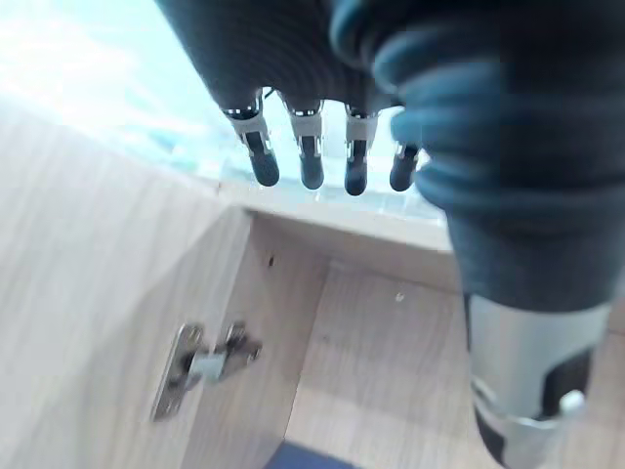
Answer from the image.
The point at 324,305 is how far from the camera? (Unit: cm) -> 47.5 centimetres
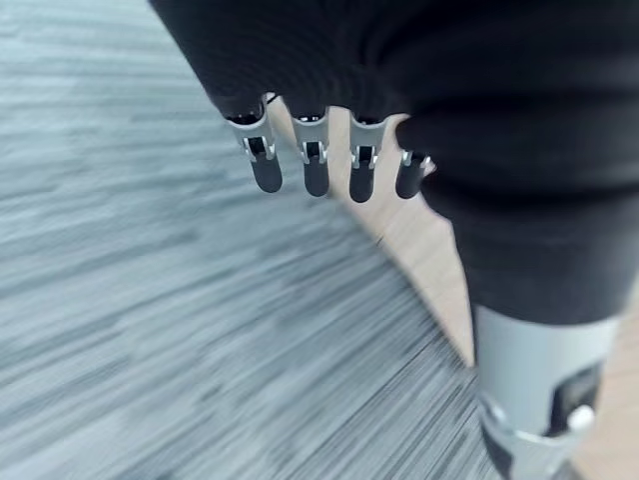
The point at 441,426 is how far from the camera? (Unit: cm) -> 56.7 centimetres
